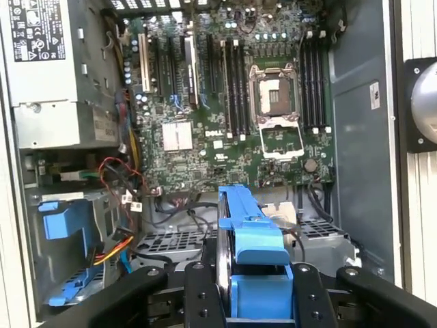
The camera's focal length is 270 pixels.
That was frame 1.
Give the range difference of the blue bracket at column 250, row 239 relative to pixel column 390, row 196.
-203 millimeters
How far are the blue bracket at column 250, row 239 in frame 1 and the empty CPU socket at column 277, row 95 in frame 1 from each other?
367 millimeters
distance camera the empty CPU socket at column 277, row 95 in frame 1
424 millimeters
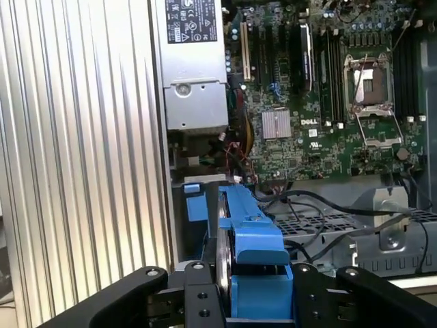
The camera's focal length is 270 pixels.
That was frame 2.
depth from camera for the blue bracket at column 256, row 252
90 millimeters
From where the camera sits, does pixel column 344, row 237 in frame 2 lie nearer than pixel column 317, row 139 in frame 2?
yes
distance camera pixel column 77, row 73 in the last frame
434 millimeters
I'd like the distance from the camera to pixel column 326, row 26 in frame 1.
412 millimeters
